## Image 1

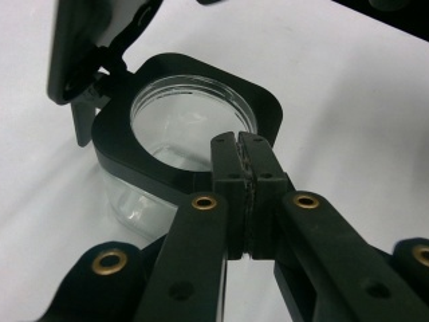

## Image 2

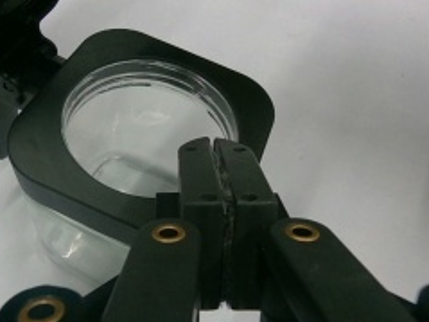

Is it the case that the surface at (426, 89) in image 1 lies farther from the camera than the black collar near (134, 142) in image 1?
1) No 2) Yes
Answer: 2)
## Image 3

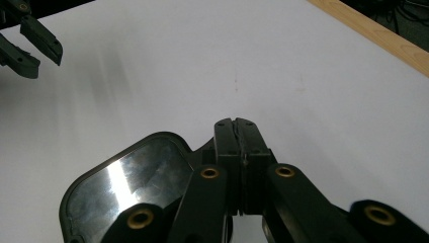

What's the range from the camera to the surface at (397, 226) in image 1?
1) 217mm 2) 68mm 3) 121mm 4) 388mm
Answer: 1)
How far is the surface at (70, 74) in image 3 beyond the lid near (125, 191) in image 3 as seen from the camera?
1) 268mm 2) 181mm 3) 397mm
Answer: 2)
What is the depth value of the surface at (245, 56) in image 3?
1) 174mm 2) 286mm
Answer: 2)
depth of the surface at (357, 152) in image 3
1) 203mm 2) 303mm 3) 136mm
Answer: 1)
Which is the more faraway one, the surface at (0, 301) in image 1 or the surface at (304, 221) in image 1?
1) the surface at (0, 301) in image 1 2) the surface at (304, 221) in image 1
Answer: 1)
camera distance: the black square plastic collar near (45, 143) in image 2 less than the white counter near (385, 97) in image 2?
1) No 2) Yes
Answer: 2)
